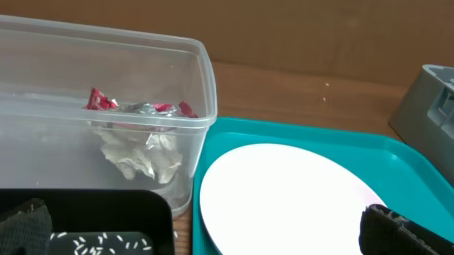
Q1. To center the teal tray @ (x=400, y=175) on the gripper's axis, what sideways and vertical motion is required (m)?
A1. right 0.243 metres, down 0.188 metres

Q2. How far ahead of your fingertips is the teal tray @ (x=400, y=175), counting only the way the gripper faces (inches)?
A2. approx. 10.0 inches

